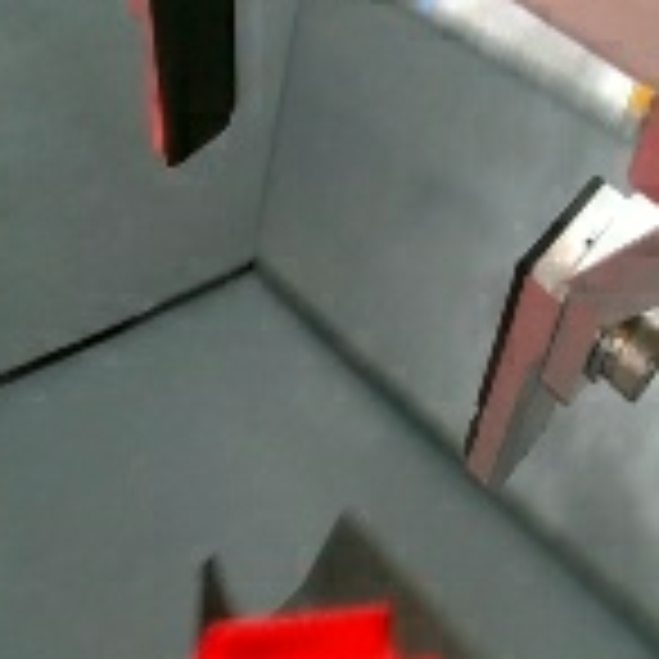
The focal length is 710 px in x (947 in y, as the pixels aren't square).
[INFO] camera proximity the spot at pixel (525, 521) vs the spot at pixel (205, 38): spot at pixel (205, 38)
[INFO] sensor-to-spot at pixel (291, 656) distance (inches): 10.4
[INFO] nearer to lens (the spot at pixel (318, 245) / the spot at pixel (304, 507)): spot at pixel (304, 507)
[INFO] camera depth of the spot at pixel (656, 435) (inches): 17.2
[INFO] depth at the spot at pixel (643, 570) (inches): 16.5
